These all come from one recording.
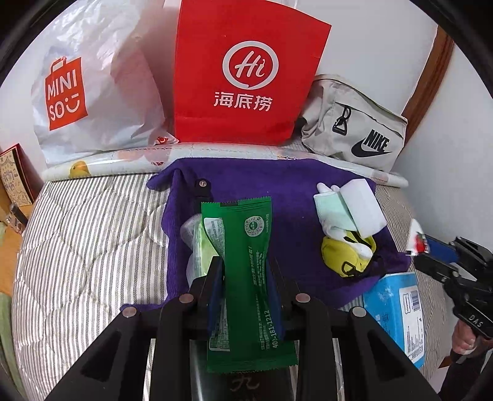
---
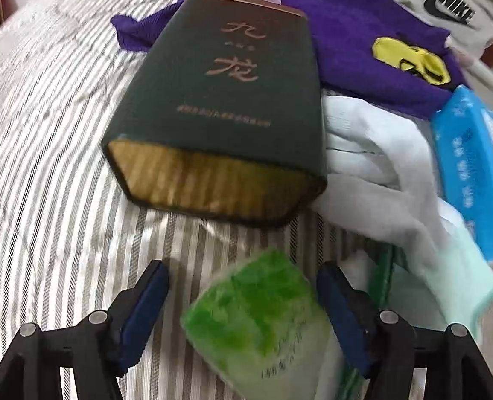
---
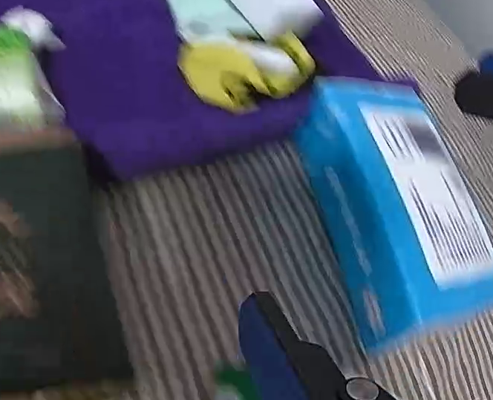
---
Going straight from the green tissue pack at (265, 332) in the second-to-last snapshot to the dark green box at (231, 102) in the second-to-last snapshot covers 8.9cm.
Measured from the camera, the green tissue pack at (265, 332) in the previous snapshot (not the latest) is 9.7cm away.
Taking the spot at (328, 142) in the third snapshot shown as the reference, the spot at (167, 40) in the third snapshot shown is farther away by 6.0cm.
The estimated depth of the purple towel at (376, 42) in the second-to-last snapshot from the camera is 20.8cm.
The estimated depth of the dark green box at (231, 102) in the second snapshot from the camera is 8.4cm.
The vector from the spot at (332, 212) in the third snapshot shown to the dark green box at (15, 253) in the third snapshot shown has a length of 19.0cm.
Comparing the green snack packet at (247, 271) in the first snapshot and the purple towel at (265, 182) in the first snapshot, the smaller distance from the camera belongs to the green snack packet.
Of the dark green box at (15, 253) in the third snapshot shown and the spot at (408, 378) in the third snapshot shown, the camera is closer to the dark green box at (15, 253) in the third snapshot shown.
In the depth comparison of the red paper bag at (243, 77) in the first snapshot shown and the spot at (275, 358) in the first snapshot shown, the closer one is the spot at (275, 358) in the first snapshot shown.
